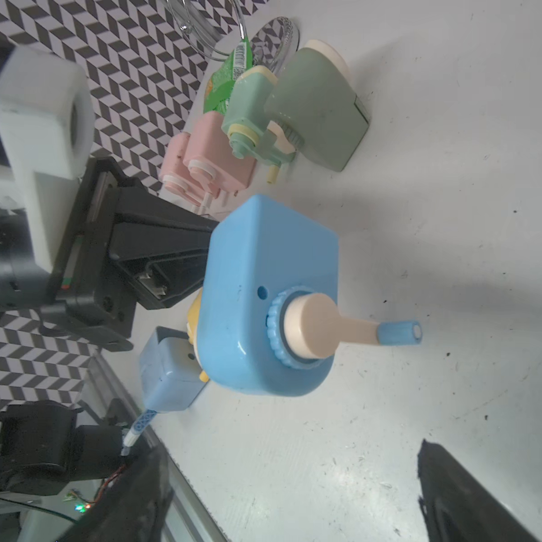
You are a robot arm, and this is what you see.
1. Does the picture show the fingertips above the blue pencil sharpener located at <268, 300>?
No
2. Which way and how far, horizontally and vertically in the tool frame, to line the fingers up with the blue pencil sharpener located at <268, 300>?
Left by 0.005 m, then up by 0.024 m
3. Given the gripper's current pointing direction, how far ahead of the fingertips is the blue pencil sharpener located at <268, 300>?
About 0.046 m
